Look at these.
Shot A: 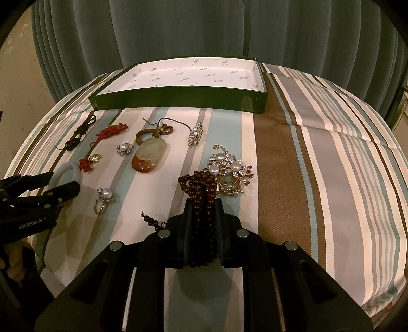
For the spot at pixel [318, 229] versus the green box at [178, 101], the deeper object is the green box at [178, 101].
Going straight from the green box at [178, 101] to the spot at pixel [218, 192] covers 6.0 inches.
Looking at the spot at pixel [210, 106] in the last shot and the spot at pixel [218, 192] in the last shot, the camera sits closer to the spot at pixel [218, 192] in the last shot.
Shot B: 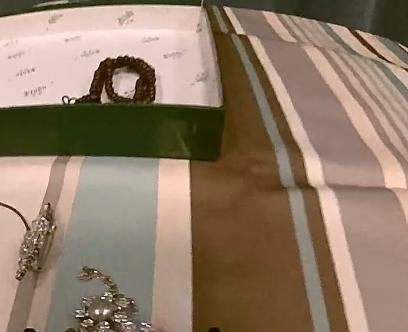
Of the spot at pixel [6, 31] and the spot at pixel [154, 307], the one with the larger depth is the spot at pixel [6, 31].
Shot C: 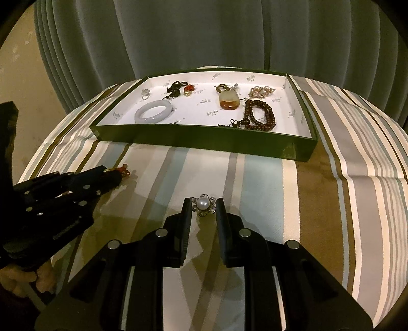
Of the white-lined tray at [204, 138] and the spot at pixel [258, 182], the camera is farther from the white-lined tray at [204, 138].
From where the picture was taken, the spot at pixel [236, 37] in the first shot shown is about 20.4 inches away.
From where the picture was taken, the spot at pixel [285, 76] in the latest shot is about 9.8 inches away.
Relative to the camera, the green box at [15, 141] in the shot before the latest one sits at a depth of 7.4 inches.
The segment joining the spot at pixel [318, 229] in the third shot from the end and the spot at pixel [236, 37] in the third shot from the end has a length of 29.4 inches.
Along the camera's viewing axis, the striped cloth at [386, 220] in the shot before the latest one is 7.3 inches out.
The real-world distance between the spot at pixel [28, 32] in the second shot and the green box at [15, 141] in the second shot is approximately 8.5 inches.
